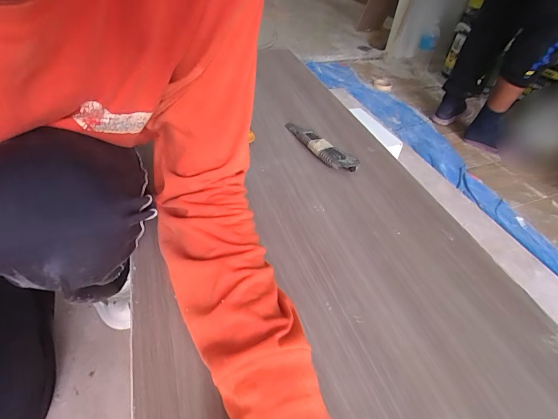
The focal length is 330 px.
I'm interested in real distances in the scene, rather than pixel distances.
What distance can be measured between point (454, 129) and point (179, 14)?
1374mm

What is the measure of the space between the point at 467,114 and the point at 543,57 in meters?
0.499

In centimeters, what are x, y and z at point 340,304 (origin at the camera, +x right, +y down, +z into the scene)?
(6.1, 9.4, 32.6)

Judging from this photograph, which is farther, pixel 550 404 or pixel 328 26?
pixel 328 26

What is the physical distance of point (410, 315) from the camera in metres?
0.322

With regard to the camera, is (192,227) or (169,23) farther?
(192,227)

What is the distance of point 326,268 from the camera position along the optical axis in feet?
1.171

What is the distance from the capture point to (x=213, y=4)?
241 mm

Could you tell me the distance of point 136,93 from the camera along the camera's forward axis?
0.868 feet

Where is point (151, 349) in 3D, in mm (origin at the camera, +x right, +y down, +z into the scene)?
(-108, 118, 278)

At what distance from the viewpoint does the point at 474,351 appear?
11.94 inches

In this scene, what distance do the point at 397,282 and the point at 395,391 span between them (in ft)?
0.362

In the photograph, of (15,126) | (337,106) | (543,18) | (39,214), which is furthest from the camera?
(543,18)

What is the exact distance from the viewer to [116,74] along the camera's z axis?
248 mm

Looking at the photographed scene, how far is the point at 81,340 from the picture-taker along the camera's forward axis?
0.571 m

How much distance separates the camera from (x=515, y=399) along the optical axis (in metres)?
0.273

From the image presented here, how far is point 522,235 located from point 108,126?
39.88 inches

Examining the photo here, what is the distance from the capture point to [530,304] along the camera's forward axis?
0.341 metres

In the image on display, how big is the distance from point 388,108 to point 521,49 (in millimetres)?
513

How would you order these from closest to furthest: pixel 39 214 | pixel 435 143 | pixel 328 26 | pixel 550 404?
pixel 39 214, pixel 550 404, pixel 435 143, pixel 328 26

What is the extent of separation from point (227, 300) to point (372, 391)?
0.464 ft

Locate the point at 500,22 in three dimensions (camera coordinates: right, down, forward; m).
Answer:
(0.675, -0.567, 1.000)
